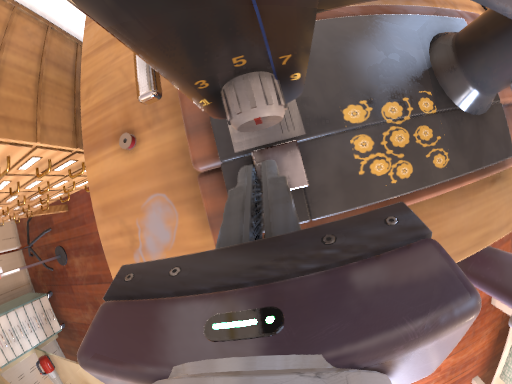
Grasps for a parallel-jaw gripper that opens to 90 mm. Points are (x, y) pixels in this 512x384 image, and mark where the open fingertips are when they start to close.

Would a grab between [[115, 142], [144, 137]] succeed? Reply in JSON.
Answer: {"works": true}

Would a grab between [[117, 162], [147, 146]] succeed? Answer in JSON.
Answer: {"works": false, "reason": "slips"}

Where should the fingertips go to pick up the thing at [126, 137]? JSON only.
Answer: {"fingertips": [[125, 157], [133, 125]]}

